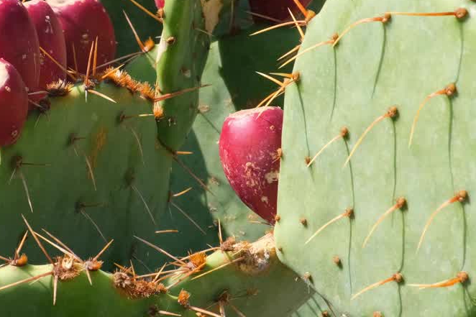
Q1. From the image, estimate how long the red prickly pear fruit located at column 254, row 157 really is. Answer in millimetres.
A1. 61

Q2. Measure the straight-line distance from the red prickly pear fruit located at column 254, row 157 to the green cactus pad located at column 130, row 294. Answer in millimetres.
A2. 127

